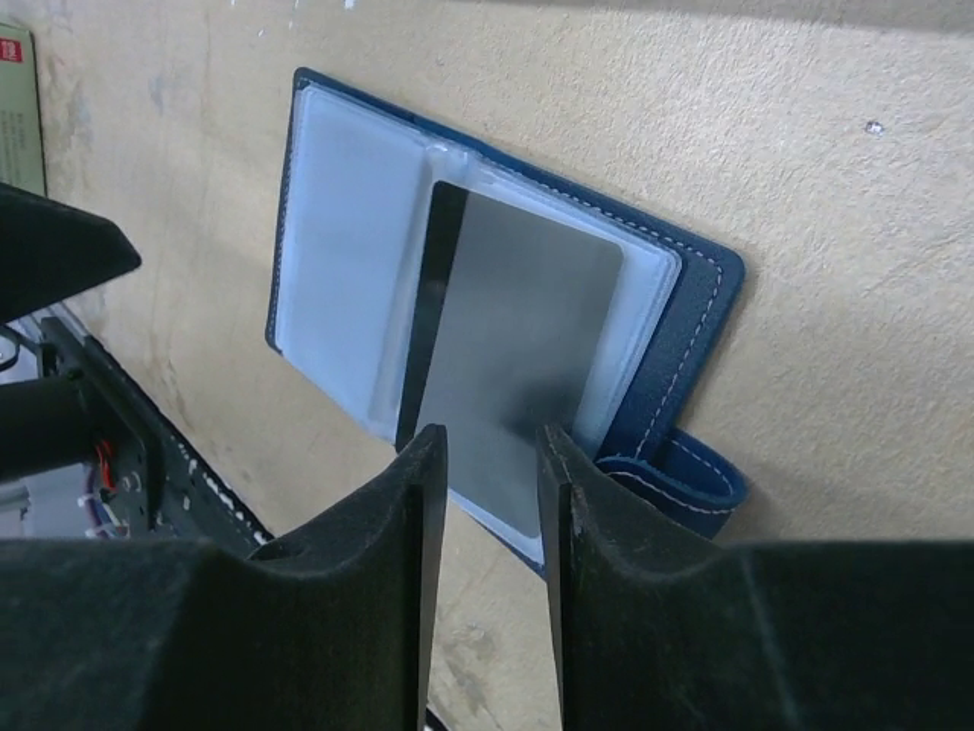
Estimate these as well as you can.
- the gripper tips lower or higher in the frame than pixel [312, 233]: lower
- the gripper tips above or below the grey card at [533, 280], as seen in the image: below
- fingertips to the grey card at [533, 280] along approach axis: 1.0 in
